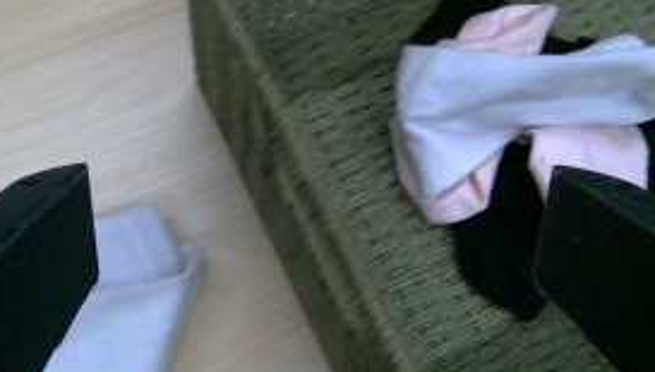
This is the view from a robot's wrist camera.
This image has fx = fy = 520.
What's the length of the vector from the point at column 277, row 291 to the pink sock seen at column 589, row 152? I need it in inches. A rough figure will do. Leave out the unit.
7
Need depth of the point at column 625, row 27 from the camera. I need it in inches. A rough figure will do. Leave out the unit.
15
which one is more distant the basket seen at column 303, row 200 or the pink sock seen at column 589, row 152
pink sock
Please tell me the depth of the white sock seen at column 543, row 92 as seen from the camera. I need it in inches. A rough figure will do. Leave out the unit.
11
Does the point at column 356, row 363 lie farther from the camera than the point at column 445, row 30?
no
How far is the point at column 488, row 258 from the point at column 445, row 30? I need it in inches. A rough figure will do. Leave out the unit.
6
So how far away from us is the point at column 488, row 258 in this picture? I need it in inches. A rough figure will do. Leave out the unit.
12
